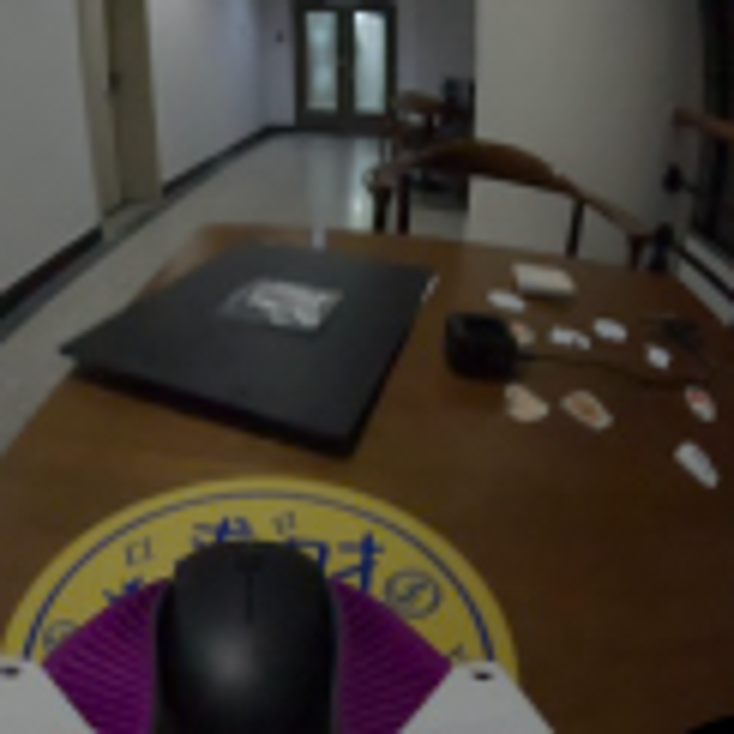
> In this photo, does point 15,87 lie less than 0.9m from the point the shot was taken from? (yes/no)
No.
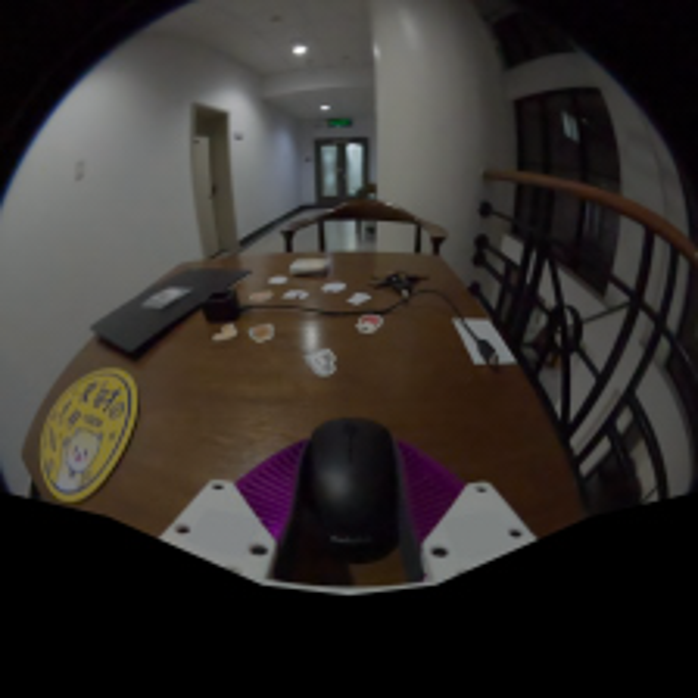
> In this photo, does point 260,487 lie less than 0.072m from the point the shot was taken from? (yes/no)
No.
